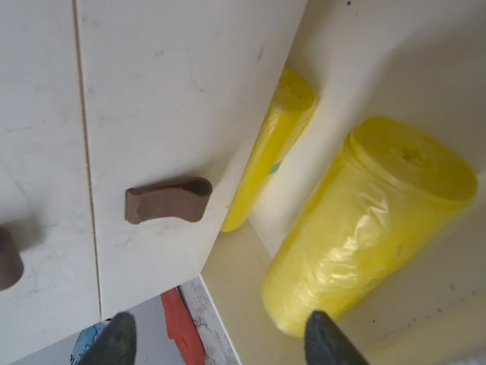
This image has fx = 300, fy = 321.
Please tell me how long the yellow roll at pixel (x=397, y=185) is. No need to be exact.
About 0.13 m
